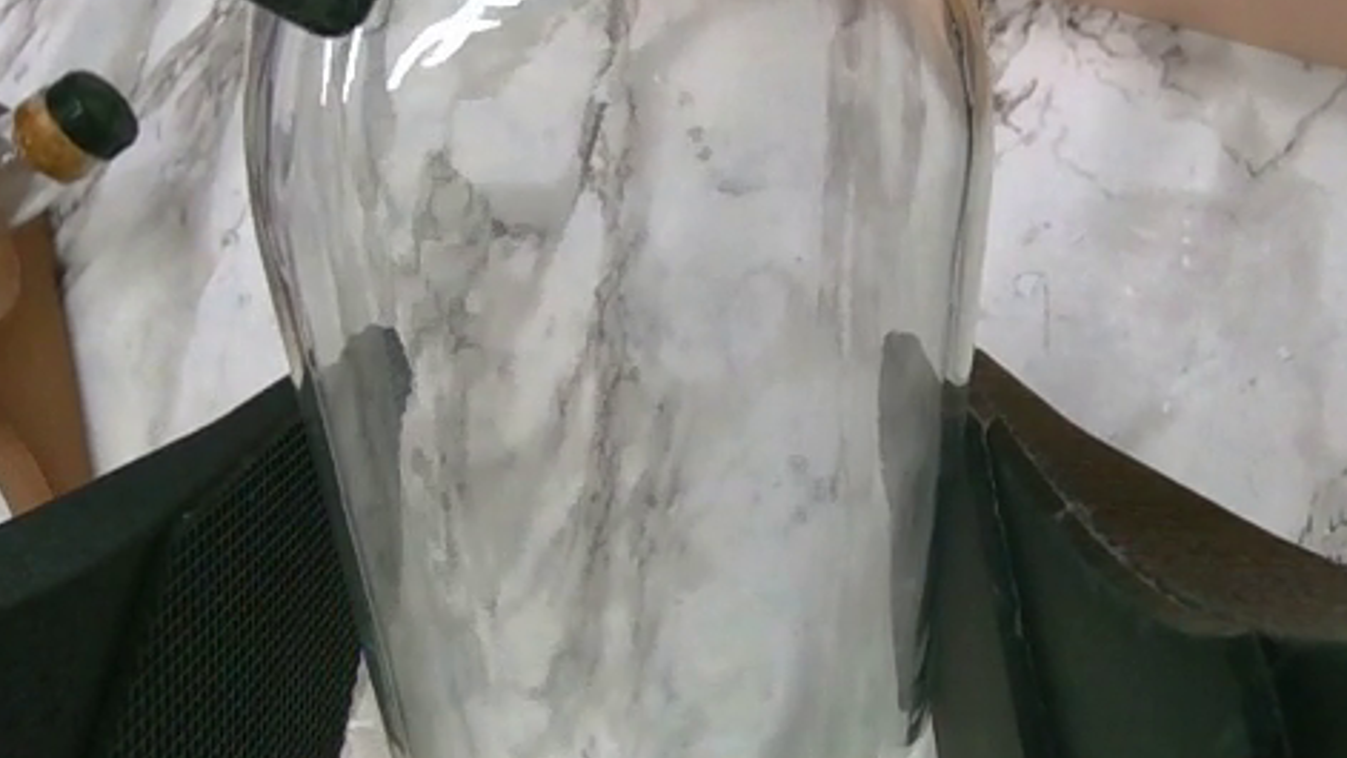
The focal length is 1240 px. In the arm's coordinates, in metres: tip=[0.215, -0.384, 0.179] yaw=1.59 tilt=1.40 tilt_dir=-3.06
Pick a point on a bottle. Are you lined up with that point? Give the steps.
Bottle: pixel (619, 170)
Going straight down, the gripper lands at: (927, 610)
Error right in the image ≈ 0.025 m (as if seen from straight overhead; perspective puts the point's pixel left of the landing spot)
Error up in the image ≈ -0.014 m (as if seen from straight overhead; perspective puts the point's pixel above the landing spot)
Image right, in the arm's axes = (cos(yaw), sin(yaw)) = (cos(1.59), sin(1.59)) = (-0.019, 1.000)
Image up, in the arm's axes = (-sin(yaw), cos(yaw)) = (-1.000, -0.019)
Move = error right · image right + error up · image up = 0.025 · (-0.019, 1.000) + (-0.014) · (-1.000, -0.019) = (0.014, 0.025) m
Target = tip + move = (0.215, -0.384) + (0.014, 0.025) = (0.229, -0.359) m
Distance to move = √(0.014² + 0.025²) = 0.029 m
Lined up (within 0.02 m)? 0.029 ≥ 0.02, so no
